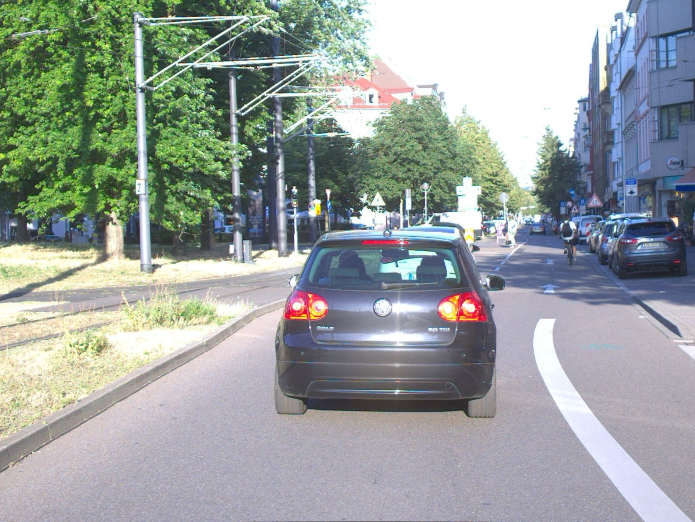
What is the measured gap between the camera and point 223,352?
16.9m

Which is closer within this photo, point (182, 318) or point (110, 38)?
point (182, 318)

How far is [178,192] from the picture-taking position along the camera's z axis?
45.4m

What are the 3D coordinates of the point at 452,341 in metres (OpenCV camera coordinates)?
(0.75, 0.57, 10.59)

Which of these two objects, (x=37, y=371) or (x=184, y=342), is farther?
(x=184, y=342)

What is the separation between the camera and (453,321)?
10.9 m

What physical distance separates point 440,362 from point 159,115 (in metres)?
33.0

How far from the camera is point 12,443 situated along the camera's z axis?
9456mm

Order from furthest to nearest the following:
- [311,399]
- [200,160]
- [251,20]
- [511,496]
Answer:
[251,20] > [200,160] > [311,399] > [511,496]

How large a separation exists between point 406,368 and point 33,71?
117 feet

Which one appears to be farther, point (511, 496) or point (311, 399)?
point (311, 399)

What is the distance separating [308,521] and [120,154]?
3697 centimetres

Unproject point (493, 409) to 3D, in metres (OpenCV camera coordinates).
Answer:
(1.07, 1.08, 10.90)

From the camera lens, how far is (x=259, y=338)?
19.0 meters

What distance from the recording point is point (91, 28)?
42.2 m

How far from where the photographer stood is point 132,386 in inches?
498

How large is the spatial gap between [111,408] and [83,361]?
295cm

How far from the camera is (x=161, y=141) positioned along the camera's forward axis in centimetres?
4248

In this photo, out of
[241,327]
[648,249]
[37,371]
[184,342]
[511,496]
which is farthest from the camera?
[648,249]

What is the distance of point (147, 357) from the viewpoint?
1561 centimetres

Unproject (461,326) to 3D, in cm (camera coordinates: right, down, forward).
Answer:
(82, 47, 1074)

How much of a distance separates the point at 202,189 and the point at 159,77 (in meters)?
3.81

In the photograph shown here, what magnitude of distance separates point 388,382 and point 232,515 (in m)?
2.80
